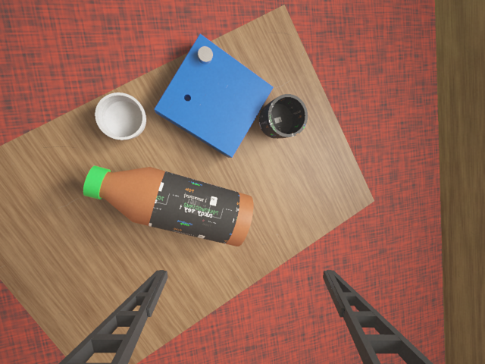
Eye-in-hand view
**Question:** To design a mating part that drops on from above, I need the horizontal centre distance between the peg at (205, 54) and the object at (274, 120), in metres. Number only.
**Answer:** 0.10

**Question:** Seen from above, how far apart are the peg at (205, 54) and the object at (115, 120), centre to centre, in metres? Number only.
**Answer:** 0.10

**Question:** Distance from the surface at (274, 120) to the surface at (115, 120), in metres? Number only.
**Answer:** 0.17

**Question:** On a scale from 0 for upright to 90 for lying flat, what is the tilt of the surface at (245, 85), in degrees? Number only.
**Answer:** 90

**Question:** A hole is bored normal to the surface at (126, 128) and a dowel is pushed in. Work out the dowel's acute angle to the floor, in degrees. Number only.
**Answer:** 90

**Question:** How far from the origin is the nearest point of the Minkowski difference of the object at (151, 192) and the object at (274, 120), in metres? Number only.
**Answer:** 0.07

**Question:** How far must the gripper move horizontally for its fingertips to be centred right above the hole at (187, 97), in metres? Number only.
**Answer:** 0.14

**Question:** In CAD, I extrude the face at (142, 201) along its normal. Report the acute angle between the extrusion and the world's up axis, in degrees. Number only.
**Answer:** 3

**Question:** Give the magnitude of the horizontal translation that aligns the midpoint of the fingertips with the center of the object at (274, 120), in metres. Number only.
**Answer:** 0.14

